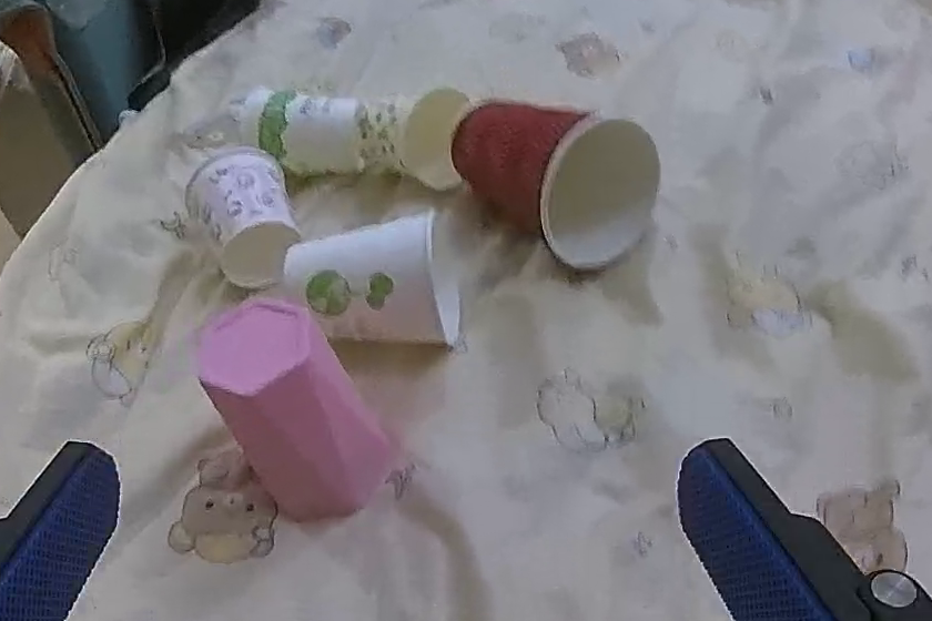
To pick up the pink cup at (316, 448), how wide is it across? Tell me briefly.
Approximately 5.4 cm.
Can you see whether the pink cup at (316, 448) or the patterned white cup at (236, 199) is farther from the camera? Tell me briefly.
I think the patterned white cup.
